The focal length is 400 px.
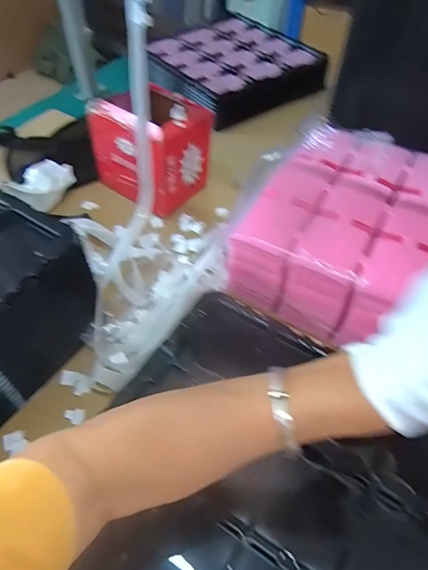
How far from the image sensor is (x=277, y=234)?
487 millimetres

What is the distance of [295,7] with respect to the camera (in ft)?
5.124

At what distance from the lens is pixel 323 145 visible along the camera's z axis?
56.9 cm

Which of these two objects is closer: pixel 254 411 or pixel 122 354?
pixel 254 411

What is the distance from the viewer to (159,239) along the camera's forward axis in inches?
24.92

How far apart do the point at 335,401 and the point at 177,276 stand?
362 mm

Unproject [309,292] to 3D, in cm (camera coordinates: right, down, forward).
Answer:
(11.3, 0.9, 47.7)

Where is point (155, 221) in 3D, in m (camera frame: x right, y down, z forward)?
(-0.096, -0.104, 0.652)

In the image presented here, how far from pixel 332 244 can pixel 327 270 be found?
0.047m

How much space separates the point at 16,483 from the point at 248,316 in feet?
1.067

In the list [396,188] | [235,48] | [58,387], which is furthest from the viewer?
[235,48]

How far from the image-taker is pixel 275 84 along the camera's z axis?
2.705ft

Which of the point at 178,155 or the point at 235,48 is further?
the point at 235,48

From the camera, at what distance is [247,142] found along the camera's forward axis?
2.805 ft

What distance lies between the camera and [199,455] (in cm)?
25.7

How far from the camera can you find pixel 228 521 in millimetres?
358

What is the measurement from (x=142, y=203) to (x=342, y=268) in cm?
29.1

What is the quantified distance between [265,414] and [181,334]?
259 mm

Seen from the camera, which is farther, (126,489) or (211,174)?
(211,174)

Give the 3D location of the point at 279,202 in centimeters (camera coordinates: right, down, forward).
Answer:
(8.5, -10.7, 52.1)

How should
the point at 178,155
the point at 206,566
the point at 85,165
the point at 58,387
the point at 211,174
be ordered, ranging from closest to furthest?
1. the point at 206,566
2. the point at 58,387
3. the point at 178,155
4. the point at 85,165
5. the point at 211,174

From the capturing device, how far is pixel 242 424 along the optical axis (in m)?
0.255

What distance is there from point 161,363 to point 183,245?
8.68 inches
